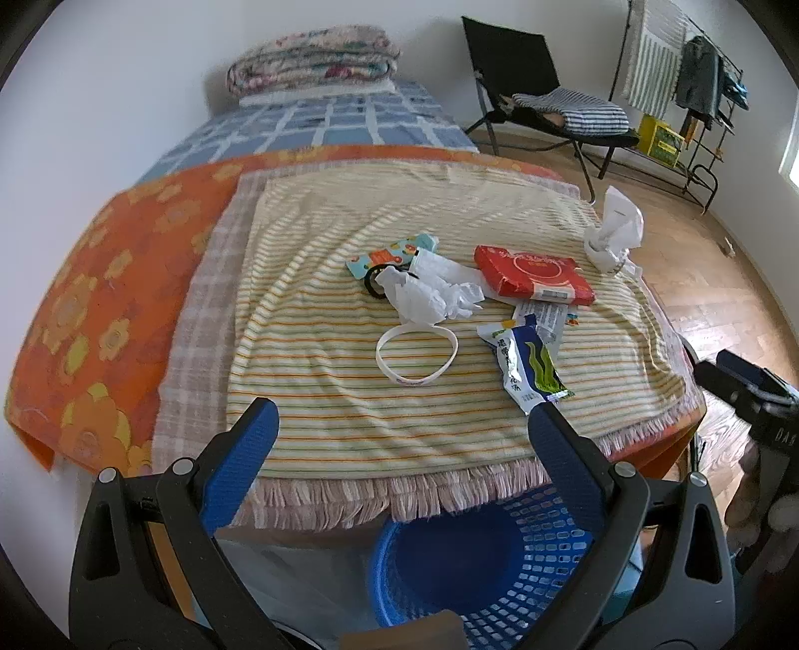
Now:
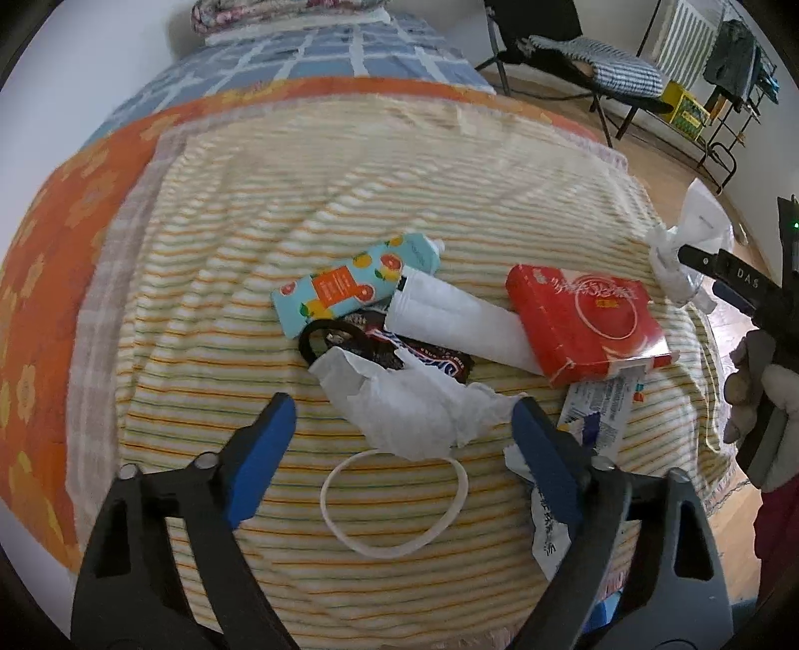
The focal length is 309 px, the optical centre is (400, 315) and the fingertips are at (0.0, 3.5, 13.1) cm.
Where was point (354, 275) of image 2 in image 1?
[391, 252]
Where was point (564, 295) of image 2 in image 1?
[506, 258]
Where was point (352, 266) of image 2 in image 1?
[390, 249]
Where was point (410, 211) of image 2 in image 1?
[419, 226]
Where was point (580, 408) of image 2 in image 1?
[524, 317]
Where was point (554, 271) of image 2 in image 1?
[501, 249]
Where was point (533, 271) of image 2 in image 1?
[488, 248]
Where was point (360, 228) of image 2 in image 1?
[392, 234]
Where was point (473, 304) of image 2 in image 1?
[454, 264]
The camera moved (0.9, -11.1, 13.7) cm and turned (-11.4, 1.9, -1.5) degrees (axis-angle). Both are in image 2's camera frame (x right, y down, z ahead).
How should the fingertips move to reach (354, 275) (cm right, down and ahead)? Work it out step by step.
Same point in image 1: (391, 252)
Lens distortion: small
Corrected for the turn = (391, 252) rotated by (11.4, -1.9, 1.5) degrees = (382, 184)
Disparity in y = 184 - 275 = -91 px
Pixels from centre = 184 - 315 = -131 px
Depth = (focal length * move down - pixels from centre * move ahead) / disparity = (309 * (-11.1) - (-131) * 13.7) / (-91) = (-3429.9 - (-1794.7)) / (-91) = -1635.2 / (-91) = 18.0 cm
Right of the camera = (x - centre x) * depth / focal length = (354 - 400) * 18.0 / 309 = -2.7 cm
Down from the camera = (y - centre y) * depth / focal length = (275 - 315) * 18.0 / 309 = -2.3 cm
From the fingertips = (right, down, depth) - fingertips = (-2.7, -2.3, 18.0) - (0.0, 3.5, 13.1) = (-2.7, -5.8, 4.9) cm
Between the fingers? no
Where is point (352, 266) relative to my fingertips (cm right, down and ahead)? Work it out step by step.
Same point in image 1: (390, 249)
Lens distortion: small
Corrected for the turn = (390, 249) rotated by (11.4, -1.9, 1.5) degrees = (381, 180)
Disparity in y = 180 - 266 = -86 px
Pixels from centre = 180 - 315 = -135 px
Depth = (focal length * move down - pixels from centre * move ahead) / disparity = (309 * (-11.1) - (-135) * 13.7) / (-86) = (-3429.9 - (-1849.5)) / (-86) = -1580.4 / (-86) = 18.4 cm
Right of the camera = (x - centre x) * depth / focal length = (352 - 400) * 18.4 / 309 = -2.9 cm
Down from the camera = (y - centre y) * depth / focal length = (266 - 315) * 18.4 / 309 = -2.9 cm
From the fingertips = (right, down, depth) - fingertips = (-2.9, -2.9, 18.4) - (0.0, 3.5, 13.1) = (-2.9, -6.4, 5.3) cm
Between the fingers? no
